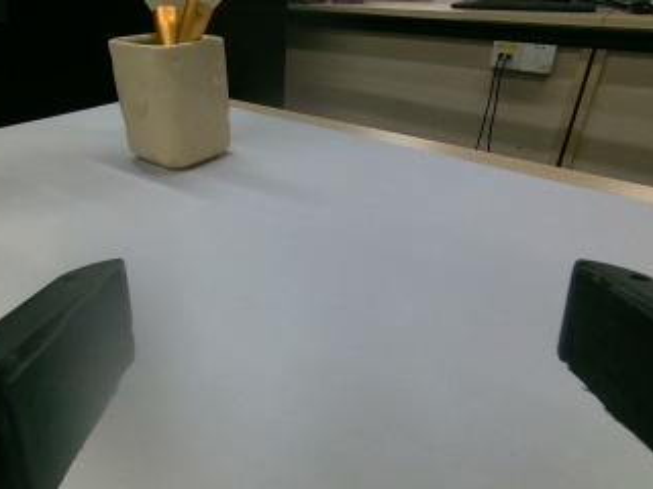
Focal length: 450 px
Prompt: distance between point <523, 141> and the cup seen at <172, 98>? I need it in m. Reply in plain English.
Response: Just about 1.315 m.

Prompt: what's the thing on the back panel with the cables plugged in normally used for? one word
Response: Power

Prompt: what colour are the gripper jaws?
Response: The gripper jaws are black or very dark grey.

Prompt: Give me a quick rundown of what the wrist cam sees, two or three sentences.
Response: The camera looks across a mostly empty pale table, with a dark gripper jaw on each side of the frame. A container holding a few long items stands near the far left of the table. Behind it there's another desk and a panel with a power outlet and plugged-in cables.

